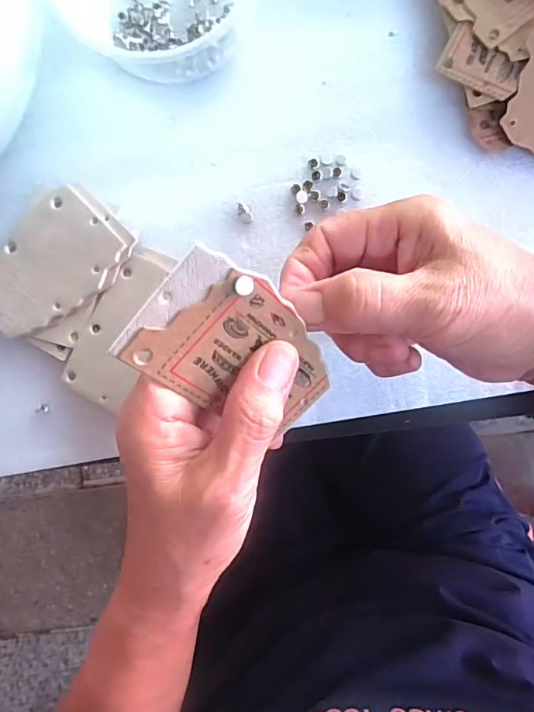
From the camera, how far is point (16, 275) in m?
0.285

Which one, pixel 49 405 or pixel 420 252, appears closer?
pixel 420 252

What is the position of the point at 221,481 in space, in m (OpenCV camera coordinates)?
(-0.017, 0.048, 0.180)

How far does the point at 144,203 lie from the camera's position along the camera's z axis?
0.952 ft

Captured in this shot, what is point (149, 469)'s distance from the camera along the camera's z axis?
0.608 feet

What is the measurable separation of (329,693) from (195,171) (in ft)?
0.994

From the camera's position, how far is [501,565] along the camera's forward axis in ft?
1.272

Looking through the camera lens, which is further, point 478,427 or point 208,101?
point 478,427

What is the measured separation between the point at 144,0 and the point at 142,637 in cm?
34.6

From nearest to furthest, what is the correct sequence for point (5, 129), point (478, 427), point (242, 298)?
point (242, 298) < point (5, 129) < point (478, 427)

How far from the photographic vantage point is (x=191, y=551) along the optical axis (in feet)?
0.615

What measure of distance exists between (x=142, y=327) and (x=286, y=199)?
0.483 feet

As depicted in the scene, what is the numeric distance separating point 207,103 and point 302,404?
194mm

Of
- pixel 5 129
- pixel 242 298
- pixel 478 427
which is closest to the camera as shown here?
pixel 242 298

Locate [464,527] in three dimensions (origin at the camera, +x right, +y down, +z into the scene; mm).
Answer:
(175, 152, 400)

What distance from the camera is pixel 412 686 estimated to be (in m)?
0.255

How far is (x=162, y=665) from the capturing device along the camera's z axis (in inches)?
8.65

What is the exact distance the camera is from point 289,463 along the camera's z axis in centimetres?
43.9

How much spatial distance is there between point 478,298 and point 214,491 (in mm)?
123

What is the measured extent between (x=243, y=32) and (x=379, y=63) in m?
0.080

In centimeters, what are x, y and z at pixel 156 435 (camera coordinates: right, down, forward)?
(-4.2, 3.1, 18.4)

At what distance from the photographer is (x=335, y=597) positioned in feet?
1.202

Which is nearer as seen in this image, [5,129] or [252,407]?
[252,407]
